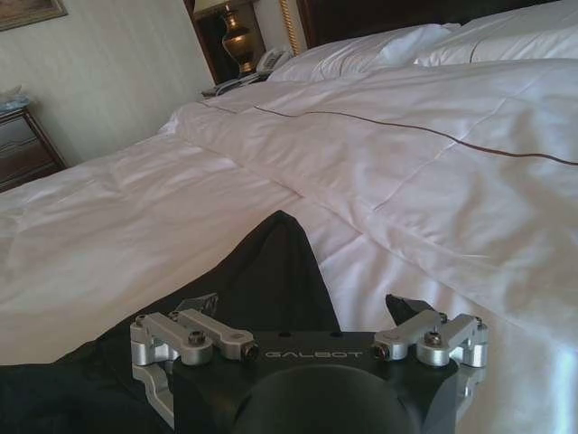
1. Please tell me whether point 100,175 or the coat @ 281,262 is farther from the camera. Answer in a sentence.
For point 100,175 versus the coat @ 281,262, the deeper object is point 100,175.
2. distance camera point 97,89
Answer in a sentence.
The photo places point 97,89 at a depth of 121.1 in.
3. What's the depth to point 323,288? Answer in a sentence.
The z-distance from the camera to point 323,288 is 13.9 in.
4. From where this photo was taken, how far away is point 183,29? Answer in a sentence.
The distance from the camera to point 183,29 is 129.9 in.
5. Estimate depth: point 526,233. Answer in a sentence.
The camera is separated from point 526,233 by 13.3 in.
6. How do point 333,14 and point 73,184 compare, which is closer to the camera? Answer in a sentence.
The nearer to the camera, of point 333,14 and point 73,184, is point 73,184.
